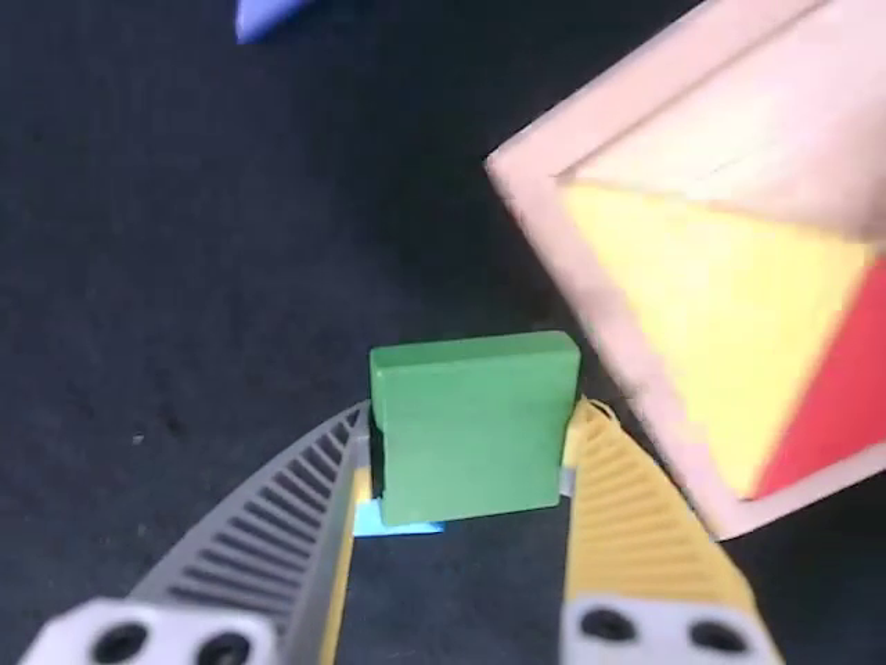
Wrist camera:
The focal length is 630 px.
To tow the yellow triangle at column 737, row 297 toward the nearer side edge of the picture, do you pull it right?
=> Yes.
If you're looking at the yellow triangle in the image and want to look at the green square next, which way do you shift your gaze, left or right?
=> Left.
